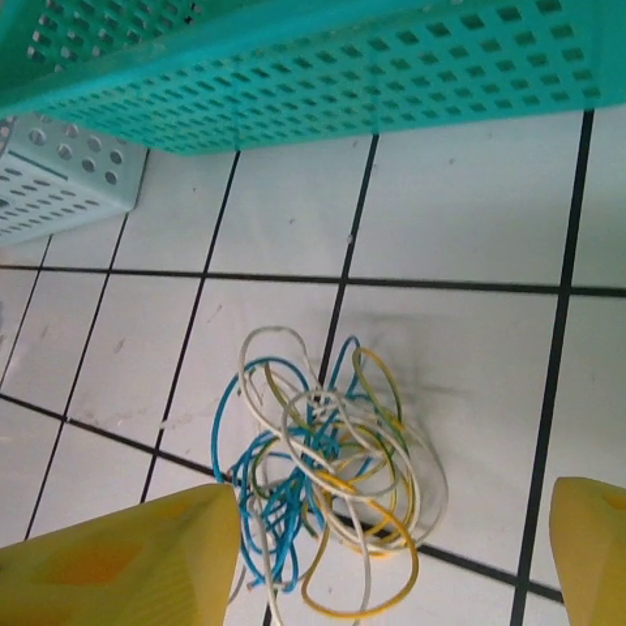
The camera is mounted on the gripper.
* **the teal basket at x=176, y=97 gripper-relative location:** 9.1 centimeters to the left, then 5.9 centimeters up, then 17.1 centimeters forward
